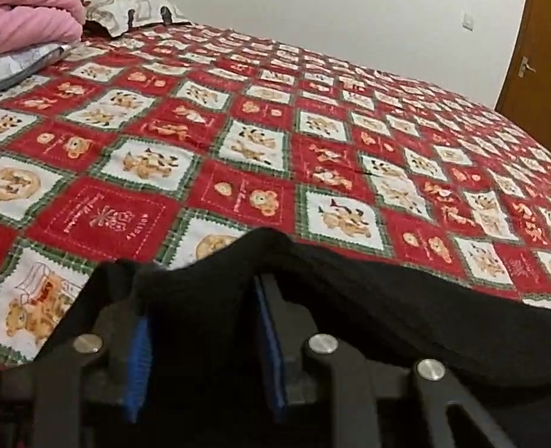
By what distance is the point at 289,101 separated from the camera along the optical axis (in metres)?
0.62

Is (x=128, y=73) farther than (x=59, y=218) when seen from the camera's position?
Yes

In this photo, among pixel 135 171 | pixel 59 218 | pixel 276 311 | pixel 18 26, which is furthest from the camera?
pixel 18 26

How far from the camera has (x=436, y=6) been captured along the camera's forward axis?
192.2 centimetres

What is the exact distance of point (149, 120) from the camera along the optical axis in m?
0.42

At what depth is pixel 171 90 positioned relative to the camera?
524mm

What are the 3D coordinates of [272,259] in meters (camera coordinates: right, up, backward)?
(-0.001, -0.011, -0.117)

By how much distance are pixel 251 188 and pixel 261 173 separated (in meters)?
0.04

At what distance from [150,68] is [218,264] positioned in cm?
59.3

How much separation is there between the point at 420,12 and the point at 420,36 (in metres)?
0.16

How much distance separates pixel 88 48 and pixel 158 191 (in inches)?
21.00

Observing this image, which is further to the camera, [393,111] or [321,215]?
[393,111]

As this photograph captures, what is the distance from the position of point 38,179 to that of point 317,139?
37.8 centimetres

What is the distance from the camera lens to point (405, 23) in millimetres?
1990

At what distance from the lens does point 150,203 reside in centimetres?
28.7

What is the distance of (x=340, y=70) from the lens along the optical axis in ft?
3.58

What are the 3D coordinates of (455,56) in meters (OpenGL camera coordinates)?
(1.287, 1.070, -2.094)

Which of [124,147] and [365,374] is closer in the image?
[365,374]

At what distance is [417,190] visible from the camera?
1.569 feet

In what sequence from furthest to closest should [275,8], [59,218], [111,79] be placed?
[275,8], [111,79], [59,218]

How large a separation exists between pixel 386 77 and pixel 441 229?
109.1 centimetres

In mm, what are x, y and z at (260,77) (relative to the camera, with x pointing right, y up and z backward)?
(-25, 306, -728)

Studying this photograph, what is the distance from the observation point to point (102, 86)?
1.585ft
